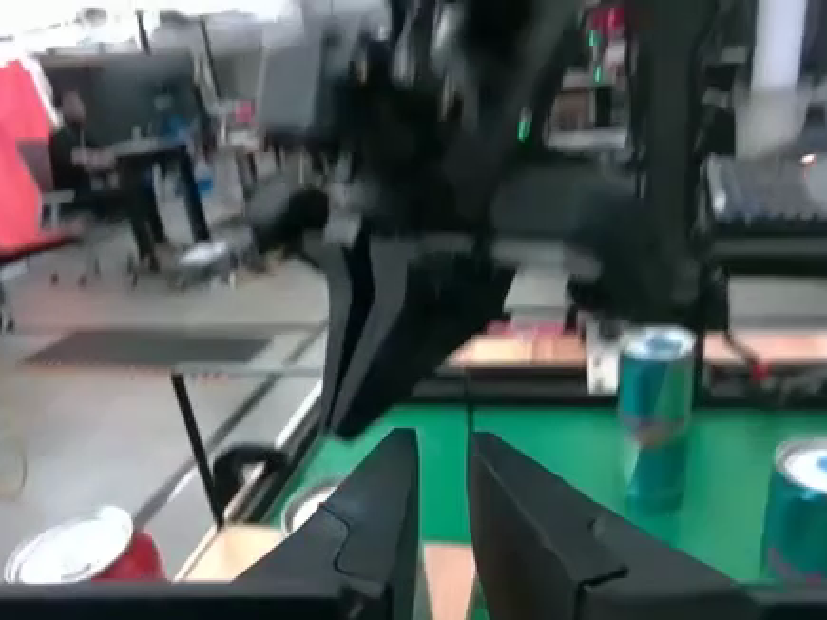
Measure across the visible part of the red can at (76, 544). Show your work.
True size ≈ 6.0 cm
Opposite edges: (18, 547), (153, 542)
Size in the image = sqrt((153 - 18)^2 + (547 - 542)^2) = 135 px
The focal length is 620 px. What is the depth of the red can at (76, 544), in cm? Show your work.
Distance from the camera = focal length * true size / size in the image = 620 * 6.0 / 135 = 27.6 cm
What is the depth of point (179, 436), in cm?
239.2
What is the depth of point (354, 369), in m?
0.231
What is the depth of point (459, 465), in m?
0.575
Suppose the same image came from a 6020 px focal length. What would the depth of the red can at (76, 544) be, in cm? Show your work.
Distance from the camera = focal length * true size / size in the image = 6020 * 6.0 / 135 = 267.6 cm
